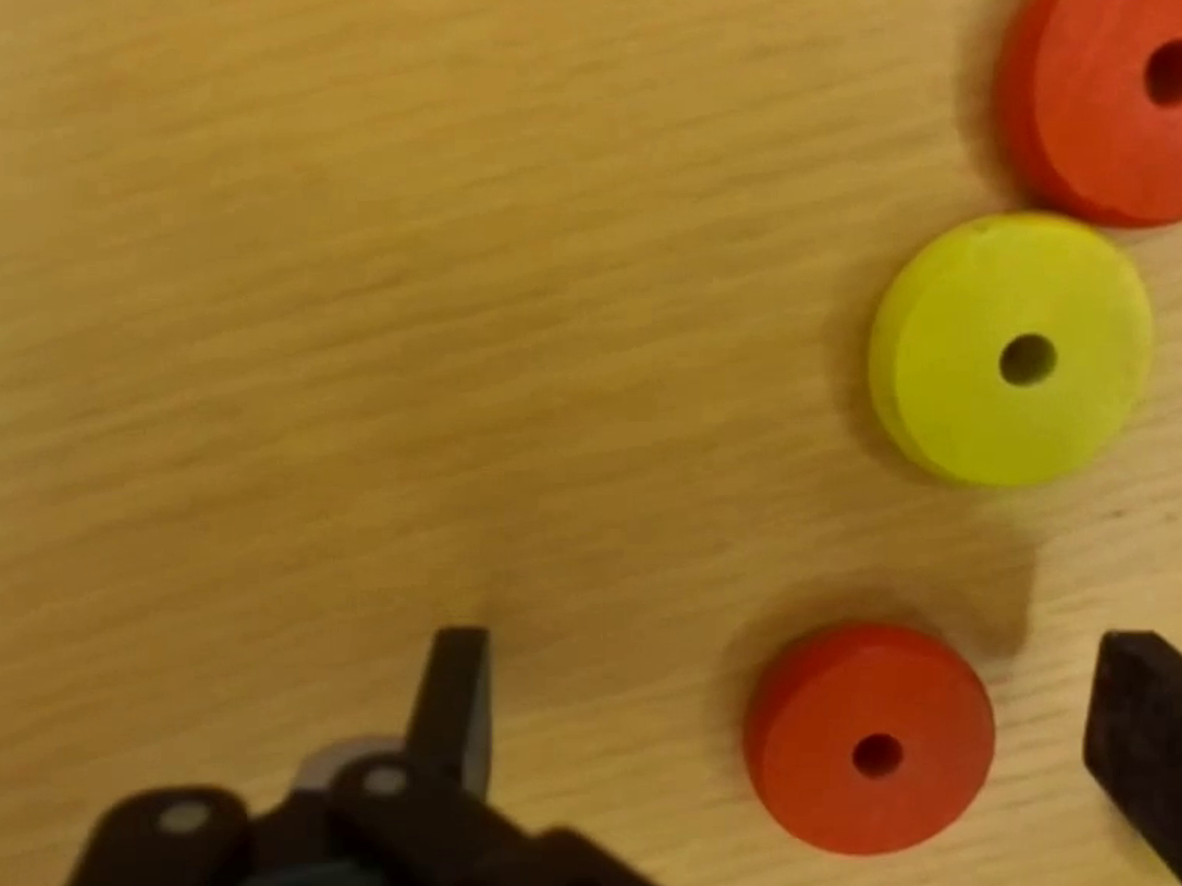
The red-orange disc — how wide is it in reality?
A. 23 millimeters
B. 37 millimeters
B.
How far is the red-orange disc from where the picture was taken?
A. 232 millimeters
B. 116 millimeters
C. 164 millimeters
C.
